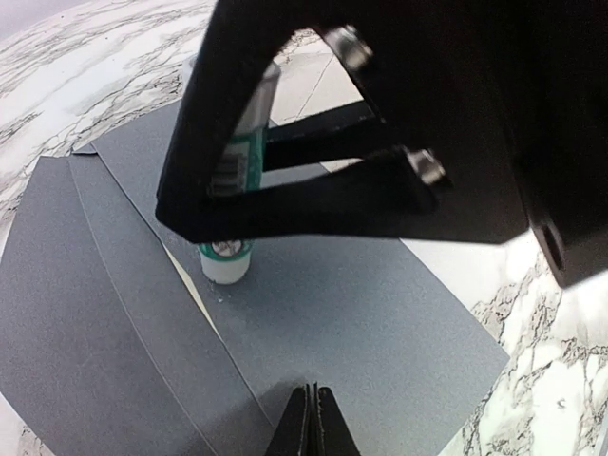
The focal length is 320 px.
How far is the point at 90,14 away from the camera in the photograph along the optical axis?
27.8 centimetres

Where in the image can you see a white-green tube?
(241, 134)

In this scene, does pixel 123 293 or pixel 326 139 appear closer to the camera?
pixel 326 139

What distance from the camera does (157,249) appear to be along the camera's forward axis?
11.8 cm

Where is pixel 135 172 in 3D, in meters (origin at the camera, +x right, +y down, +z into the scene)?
(-0.084, -0.030, 0.138)

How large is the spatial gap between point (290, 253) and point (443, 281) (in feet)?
0.221

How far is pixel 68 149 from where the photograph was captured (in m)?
0.147

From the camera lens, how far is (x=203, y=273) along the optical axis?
0.116 metres

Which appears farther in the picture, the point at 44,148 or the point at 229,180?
the point at 44,148

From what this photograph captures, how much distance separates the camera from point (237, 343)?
0.104m

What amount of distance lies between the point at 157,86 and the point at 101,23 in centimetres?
21.0

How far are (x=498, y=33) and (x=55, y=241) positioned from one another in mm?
162

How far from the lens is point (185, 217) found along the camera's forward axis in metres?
0.072

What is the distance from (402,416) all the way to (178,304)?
8.9cm

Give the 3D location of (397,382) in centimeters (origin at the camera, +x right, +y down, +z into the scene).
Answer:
(3.1, 5.3, 10.3)

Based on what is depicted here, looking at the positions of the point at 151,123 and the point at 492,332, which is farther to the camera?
the point at 151,123

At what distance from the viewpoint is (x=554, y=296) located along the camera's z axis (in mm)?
134

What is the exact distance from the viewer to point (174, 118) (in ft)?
0.536
